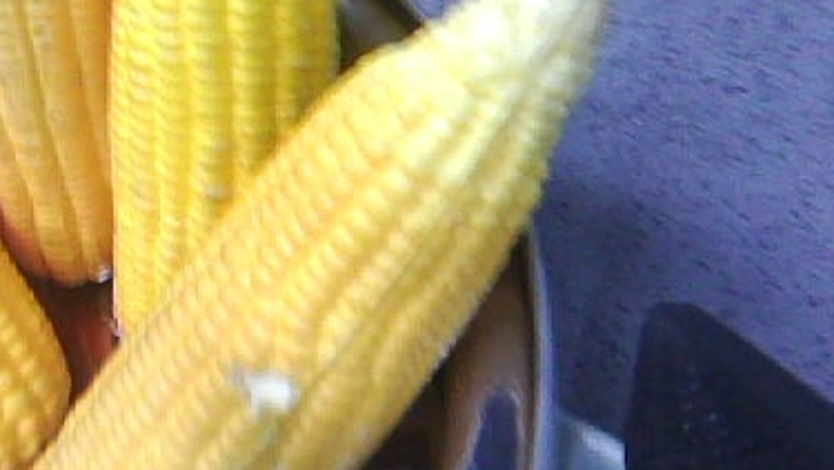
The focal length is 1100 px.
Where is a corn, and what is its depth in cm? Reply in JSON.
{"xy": [305, 324], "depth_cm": 18.7}
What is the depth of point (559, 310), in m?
0.341
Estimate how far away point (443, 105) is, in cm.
17.6
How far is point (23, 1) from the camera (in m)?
0.226
